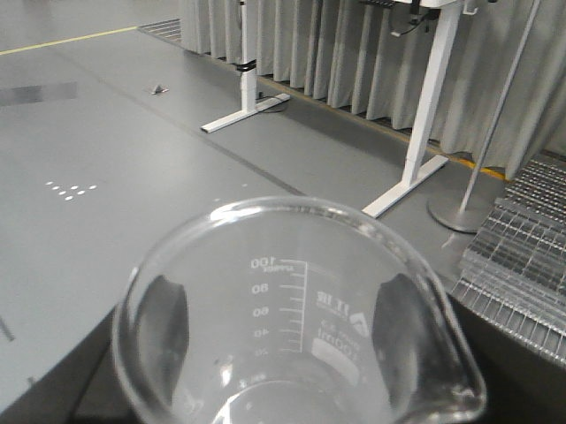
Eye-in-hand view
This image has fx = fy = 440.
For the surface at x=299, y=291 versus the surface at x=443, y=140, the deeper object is the surface at x=443, y=140.
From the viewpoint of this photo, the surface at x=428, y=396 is 8.6 centimeters away.
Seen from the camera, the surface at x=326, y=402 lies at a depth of 11.4 centimeters.
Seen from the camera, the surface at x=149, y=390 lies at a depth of 8.0 centimeters.
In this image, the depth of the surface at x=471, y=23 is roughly 190.2 centimeters.
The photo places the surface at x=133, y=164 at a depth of 205.9 centimeters.
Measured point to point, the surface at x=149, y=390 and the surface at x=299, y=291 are 4.6 centimeters apart.
